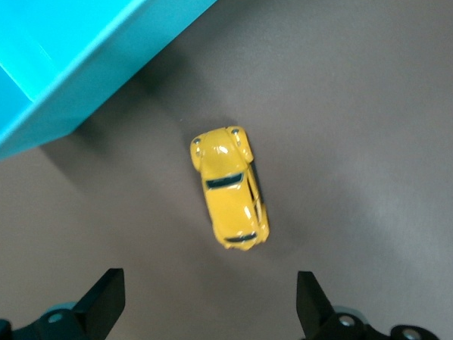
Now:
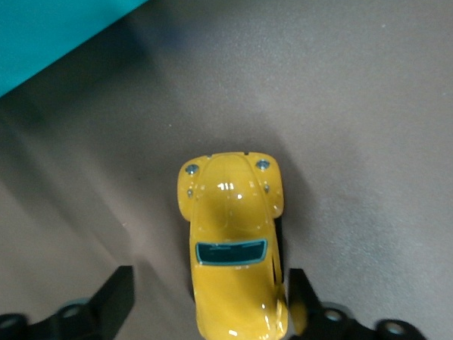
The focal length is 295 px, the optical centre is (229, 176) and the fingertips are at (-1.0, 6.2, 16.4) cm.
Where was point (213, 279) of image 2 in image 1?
[216, 197]
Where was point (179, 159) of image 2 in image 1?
[189, 138]
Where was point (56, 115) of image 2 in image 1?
[111, 127]
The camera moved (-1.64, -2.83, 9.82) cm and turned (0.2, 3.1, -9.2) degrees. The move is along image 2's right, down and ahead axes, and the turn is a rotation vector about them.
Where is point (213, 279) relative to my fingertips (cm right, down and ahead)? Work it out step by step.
In image 1: (216, 197)
Lens distortion: small
Without the rotation = (216, 197) rotated by (-0.2, -3.1, 9.2) degrees = (197, 194)
Disparity in y = 194 - 279 = -85 px
Pixels from centre = 194 - 176 = 18 px
Depth = (focal length * move down - pixels from centre * move ahead) / disparity = (295 * (-2.83) - 18 * 9.82) / (-85) = (-834.85 - 176.76) / (-85) = -1011.61 / (-85) = 11.9 cm
Right of the camera = (x - centre x) * depth / focal length = (213 - 229) * 11.9 / 295 = -0.6 cm
Down from the camera = (y - centre y) * depth / focal length = (279 - 176) * 11.9 / 295 = 4.2 cm
Offset = (right, down, depth) - fingertips = (-0.6, 4.2, 11.9) - (-1.0, 6.2, 16.4) = (0.4, -2.0, -4.5) cm
If I closed now, would that point be between the fingertips? no
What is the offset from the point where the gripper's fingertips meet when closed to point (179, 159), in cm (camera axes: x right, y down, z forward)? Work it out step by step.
In image 1: (189, 138)
Lens distortion: small
Without the rotation = (189, 138) rotated by (-0.2, -3.1, 9.2) degrees = (179, 131)
Disparity in y = 131 - 159 = -28 px
Pixels from centre = 131 - 176 = -45 px
Depth = (focal length * move down - pixels from centre * move ahead) / disparity = (295 * (-2.83) - (-45) * 9.82) / (-28) = (-834.85 - (-441.9)) / (-28) = -392.95 / (-28) = 14.0 cm
Right of the camera = (x - centre x) * depth / focal length = (179 - 229) * 14.0 / 295 = -2.4 cm
Down from the camera = (y - centre y) * depth / focal length = (159 - 176) * 14.0 / 295 = -0.8 cm
Offset = (right, down, depth) - fingertips = (-2.4, -0.8, 14.0) - (-1.0, 6.2, 16.4) = (-1.4, -7.0, -2.4) cm
If I closed now, would that point be between the fingertips? no
